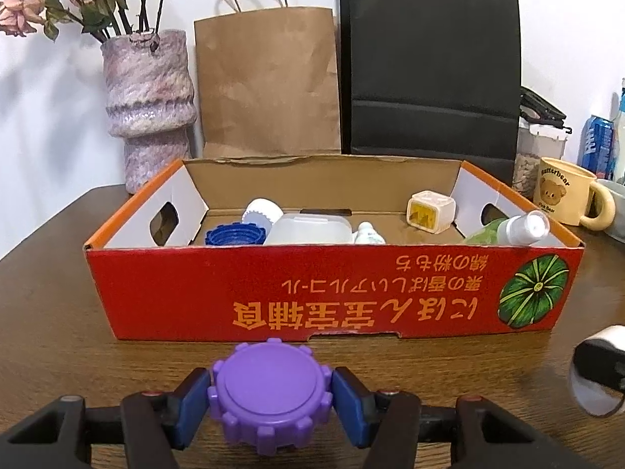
**Question:** If a crop mistakenly cut the part of the black bag located at (433,64) out of the photo, which half was removed, left or right?
**Answer:** right

**Question:** Suppose a lens blur is added that grows stronger with distance from the camera. Which of the green bottle located at (507,231) or the small yellow cube located at (430,210) would be more blurred?
**Answer:** the small yellow cube

**Question:** Moving sideways, through which edge could the black bag located at (433,64) leave the frame after the shorter trip: left or right?
**Answer:** right

**Question:** The green bottle located at (507,231) would end up on which side, left or right, if the picture were turned through 180°?
**Answer:** left

**Question:** Panning a tight window horizontally from the purple ridged cap located at (269,392) toward the small yellow cube located at (430,210): is that a pan to the right or left?
**Answer:** right

